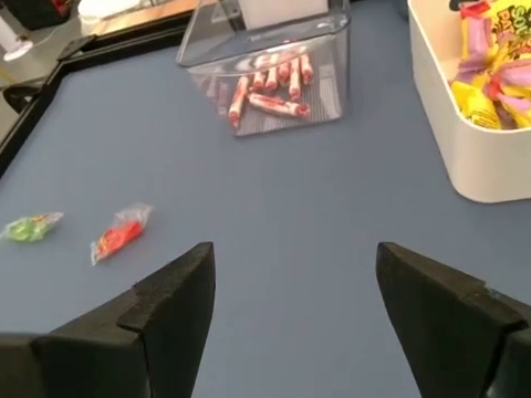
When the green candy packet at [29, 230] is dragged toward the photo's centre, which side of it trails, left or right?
Left
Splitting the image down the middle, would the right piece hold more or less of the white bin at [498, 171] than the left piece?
More
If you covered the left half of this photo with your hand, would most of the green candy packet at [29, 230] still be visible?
No
